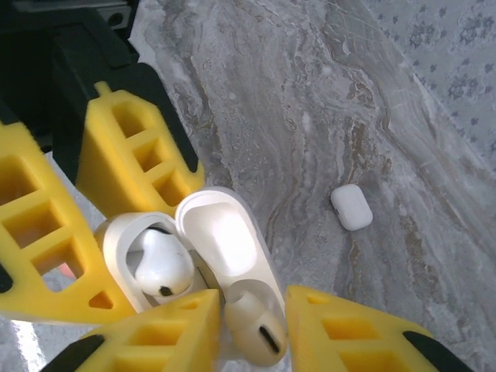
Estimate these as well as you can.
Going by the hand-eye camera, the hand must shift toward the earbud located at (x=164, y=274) up.
